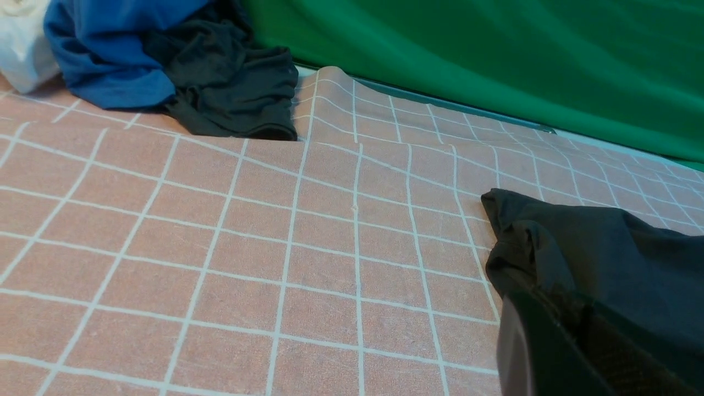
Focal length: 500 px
Tell me the distance between the camera and the surface at x=247, y=37. In mm, please. Format: JSON
Answer: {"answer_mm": 569}
Is the distance from the camera to the surface at x=121, y=253 greater than the distance to the surface at x=685, y=274? Format: JSON
Answer: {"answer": false}
Looking from the camera, how much further away is the surface at x=660, y=64 than the surface at x=75, y=365? In mm, please. Format: JSON
Answer: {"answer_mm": 416}
am i right that the surface at x=137, y=205 is further from camera than the surface at x=140, y=273
Format: JSON
Answer: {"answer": true}
How distant is the surface at x=75, y=365 from the surface at x=140, y=273? In mm, please. Format: JSON
Answer: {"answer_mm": 65}
Now find how far the surface at x=685, y=274 is from the surface at x=121, y=253. In mm, please. Format: JSON
Answer: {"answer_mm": 434}
